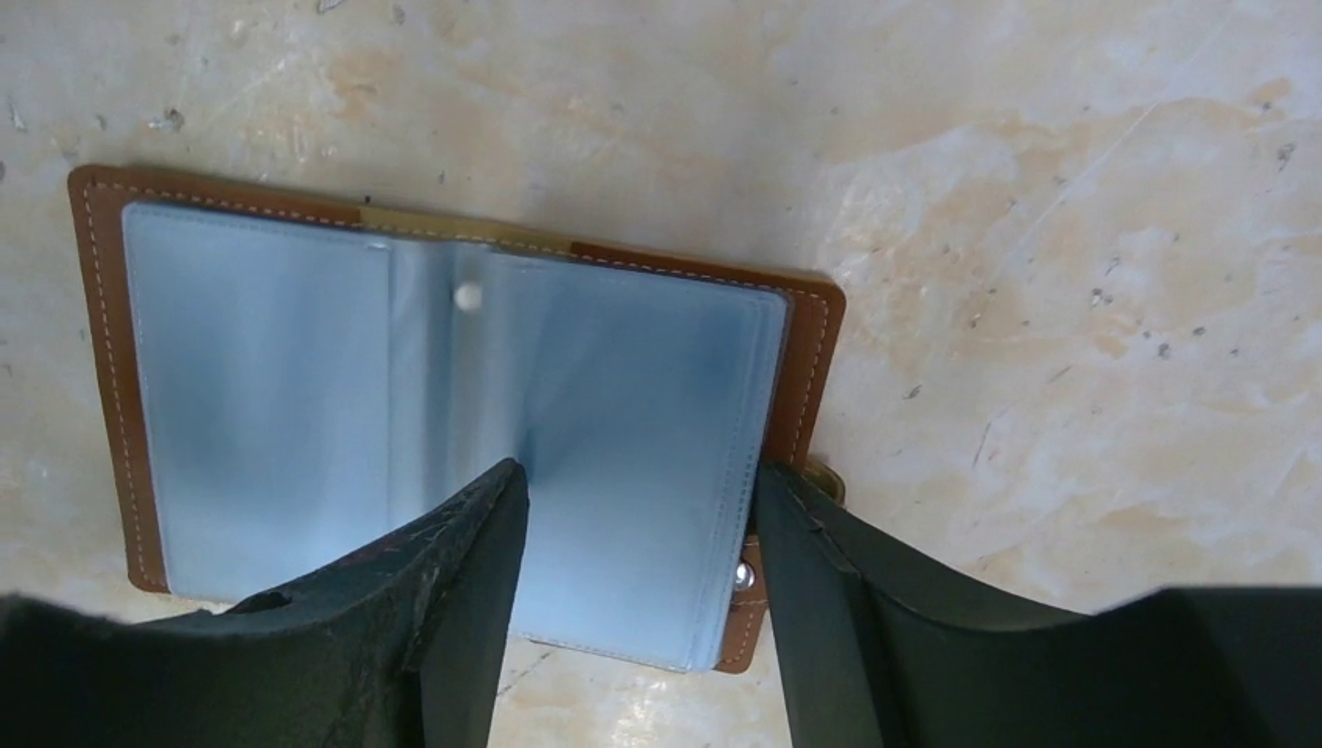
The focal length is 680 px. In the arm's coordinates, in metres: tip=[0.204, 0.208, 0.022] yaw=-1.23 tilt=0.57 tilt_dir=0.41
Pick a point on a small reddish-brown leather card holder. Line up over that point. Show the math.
Small reddish-brown leather card holder: at (452, 390)
Spot straight below the gripper: (645, 461)
Error right in the image ≈ -0.043 m
Error up in the image ≈ 0.016 m
Image right, in the arm's axes = (cos(yaw), sin(yaw)) = (cos(-1.23), sin(-1.23)) = (0.334, -0.942)
Image up, in the arm's axes = (-sin(yaw), cos(yaw)) = (0.942, 0.334)
Move = error right · image right + error up · image up = -0.043 · (0.334, -0.942) + 0.016 · (0.942, 0.334) = (0.001, 0.046) m
New position = tip + move = (0.204, 0.208) + (0.001, 0.046) = (0.205, 0.254) m
Distance to move = √(0.001² + 0.046²) = 0.046 m
Already lined up (within 0.02 m)? 0.046 ≥ 0.02, so no
